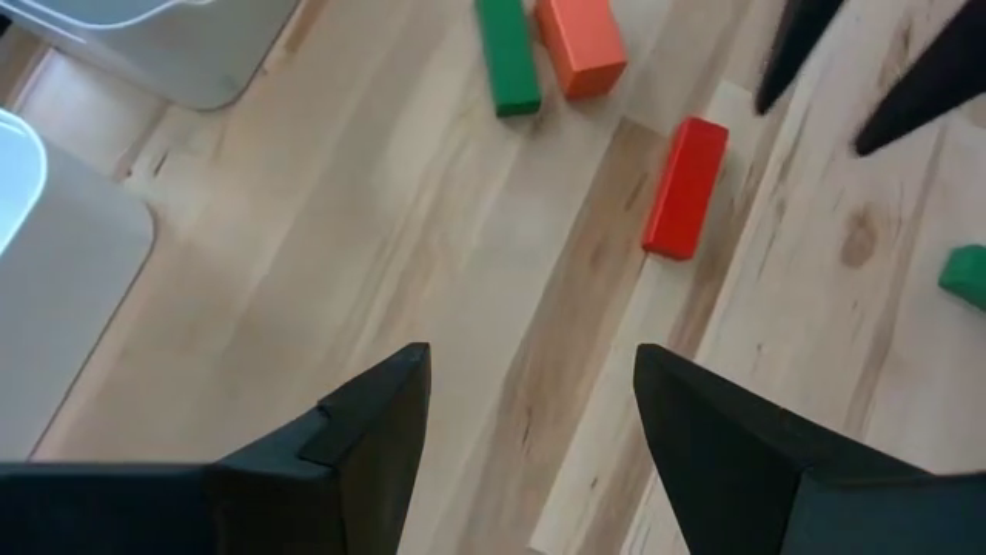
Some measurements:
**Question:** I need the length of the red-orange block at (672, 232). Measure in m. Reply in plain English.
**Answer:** It's 0.075 metres long.

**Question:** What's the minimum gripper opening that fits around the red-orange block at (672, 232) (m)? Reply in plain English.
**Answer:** I'd say 0.027 metres.

